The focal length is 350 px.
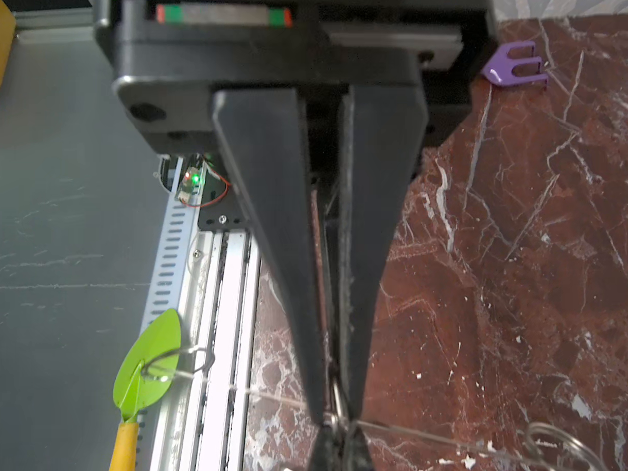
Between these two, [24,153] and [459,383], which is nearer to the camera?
[459,383]

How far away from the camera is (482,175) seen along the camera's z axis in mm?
445

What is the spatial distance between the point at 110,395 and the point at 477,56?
442 millimetres

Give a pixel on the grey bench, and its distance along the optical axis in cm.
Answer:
[15,253], 47.4 cm

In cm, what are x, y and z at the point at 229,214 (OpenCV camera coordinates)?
(-10.5, -2.4, 45.1)

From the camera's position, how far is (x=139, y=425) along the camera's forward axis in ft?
1.209

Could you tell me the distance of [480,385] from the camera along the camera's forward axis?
0.345m

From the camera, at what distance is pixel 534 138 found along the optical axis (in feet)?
1.505

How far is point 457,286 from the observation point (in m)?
0.390

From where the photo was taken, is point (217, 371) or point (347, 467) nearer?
point (347, 467)

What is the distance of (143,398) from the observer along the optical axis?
351mm

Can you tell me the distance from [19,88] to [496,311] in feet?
2.560

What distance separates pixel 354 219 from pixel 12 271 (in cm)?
54.3

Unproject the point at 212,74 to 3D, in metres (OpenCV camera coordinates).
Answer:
(-0.022, -0.033, 0.080)

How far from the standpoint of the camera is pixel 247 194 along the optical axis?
0.268 ft

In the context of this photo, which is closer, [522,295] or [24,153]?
[522,295]

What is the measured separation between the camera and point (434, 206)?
1.424 ft

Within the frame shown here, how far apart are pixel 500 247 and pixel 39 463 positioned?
1.770 feet
